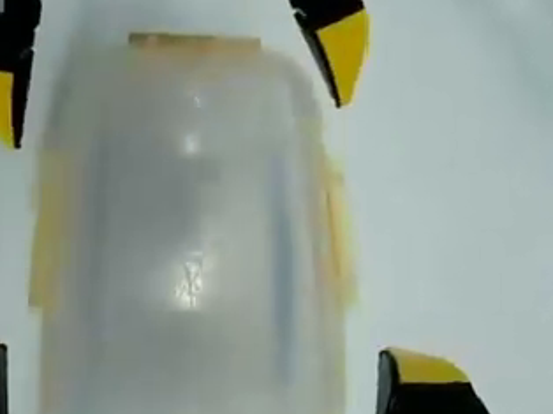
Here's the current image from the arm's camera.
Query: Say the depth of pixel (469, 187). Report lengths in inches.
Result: 10.3 inches
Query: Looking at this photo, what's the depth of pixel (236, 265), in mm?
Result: 199 millimeters
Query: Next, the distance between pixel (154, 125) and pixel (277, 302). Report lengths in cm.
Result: 12.6 centimeters
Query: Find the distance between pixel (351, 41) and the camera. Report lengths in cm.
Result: 12.1 centimeters
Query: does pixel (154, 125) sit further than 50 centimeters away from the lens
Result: no
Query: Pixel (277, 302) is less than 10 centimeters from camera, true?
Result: no
